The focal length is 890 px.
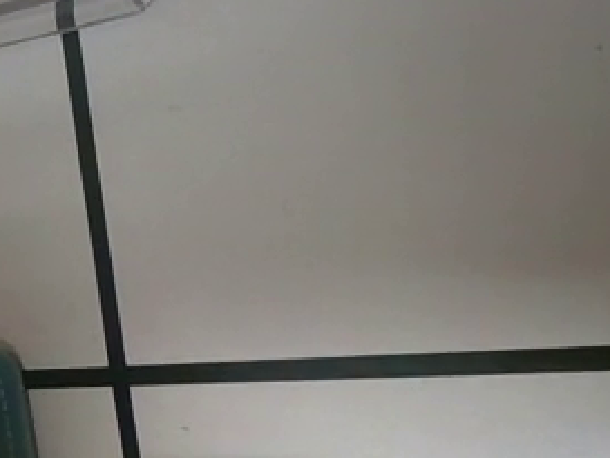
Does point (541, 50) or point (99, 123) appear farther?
point (99, 123)

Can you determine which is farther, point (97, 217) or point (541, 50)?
point (97, 217)

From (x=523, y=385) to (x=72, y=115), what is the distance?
3.69 inches

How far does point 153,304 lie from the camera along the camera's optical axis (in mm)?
164

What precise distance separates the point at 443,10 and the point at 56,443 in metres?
0.109

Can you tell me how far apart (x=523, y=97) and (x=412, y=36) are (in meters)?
0.020

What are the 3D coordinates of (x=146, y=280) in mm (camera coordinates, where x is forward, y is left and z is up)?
(164, 30, -10)

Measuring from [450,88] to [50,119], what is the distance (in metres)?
0.074

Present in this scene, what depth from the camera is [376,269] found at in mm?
149

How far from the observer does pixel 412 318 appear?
14.8 centimetres

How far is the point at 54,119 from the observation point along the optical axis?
6.59 inches

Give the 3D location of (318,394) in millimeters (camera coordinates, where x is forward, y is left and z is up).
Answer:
(154, -2, -29)

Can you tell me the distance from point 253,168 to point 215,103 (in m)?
0.013

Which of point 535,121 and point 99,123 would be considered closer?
point 535,121

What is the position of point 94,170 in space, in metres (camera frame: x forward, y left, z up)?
(0.166, 0.039, 0.011)

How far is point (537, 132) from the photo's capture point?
14.0cm

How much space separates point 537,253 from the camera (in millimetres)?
141

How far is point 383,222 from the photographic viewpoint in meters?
0.148

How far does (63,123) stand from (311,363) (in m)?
0.065

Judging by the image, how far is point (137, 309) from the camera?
0.540ft

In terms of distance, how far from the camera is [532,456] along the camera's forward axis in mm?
143
